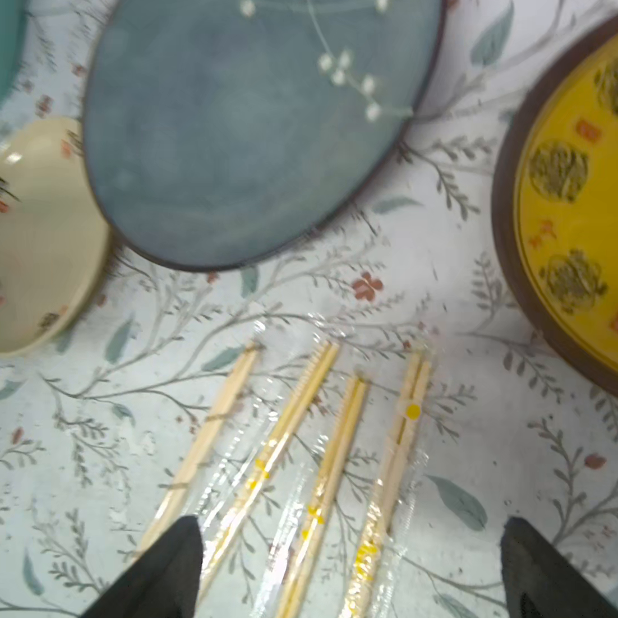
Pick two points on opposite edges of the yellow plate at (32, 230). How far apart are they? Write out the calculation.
Physical span ~ 15.1 cm
Edges: (7, 355), (56, 118)
Span in the image = sqrt((56 - 7)**2 + (355 - 118)**2) = 242 px
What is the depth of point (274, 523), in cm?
17.7
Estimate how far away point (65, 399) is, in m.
0.234
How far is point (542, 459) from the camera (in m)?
0.144
